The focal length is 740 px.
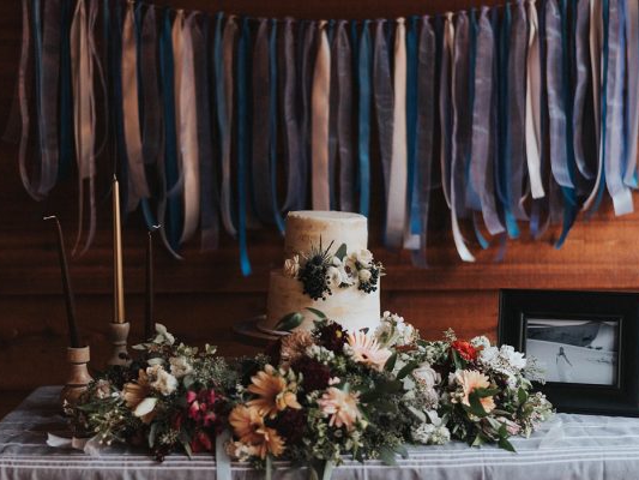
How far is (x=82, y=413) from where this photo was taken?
1.00 meters

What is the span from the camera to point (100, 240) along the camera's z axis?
1.50m

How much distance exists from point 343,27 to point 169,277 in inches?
23.9

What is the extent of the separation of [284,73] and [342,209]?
0.93ft

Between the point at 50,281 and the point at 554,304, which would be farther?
the point at 50,281

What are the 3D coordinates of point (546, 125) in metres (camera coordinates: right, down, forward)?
(0.44, -0.22, 1.45)

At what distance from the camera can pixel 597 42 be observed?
4.59 feet

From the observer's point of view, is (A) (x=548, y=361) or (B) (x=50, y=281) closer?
(A) (x=548, y=361)

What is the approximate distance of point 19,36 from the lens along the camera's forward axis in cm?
144

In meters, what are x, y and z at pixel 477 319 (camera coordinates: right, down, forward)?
(0.33, 0.17, 1.56)

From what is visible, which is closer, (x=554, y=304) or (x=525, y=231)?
(x=554, y=304)

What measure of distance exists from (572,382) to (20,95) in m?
1.10

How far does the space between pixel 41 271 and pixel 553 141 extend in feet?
3.42

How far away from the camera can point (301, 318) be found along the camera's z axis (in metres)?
1.06

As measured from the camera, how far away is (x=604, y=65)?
140 centimetres

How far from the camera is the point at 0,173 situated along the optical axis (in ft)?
4.85

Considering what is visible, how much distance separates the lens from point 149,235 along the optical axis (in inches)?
43.2

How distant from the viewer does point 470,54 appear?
1417 mm

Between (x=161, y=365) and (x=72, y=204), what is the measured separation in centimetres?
58

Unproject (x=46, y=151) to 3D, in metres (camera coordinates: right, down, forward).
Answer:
(-0.52, -0.17, 1.41)

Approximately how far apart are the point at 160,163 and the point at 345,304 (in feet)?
1.73
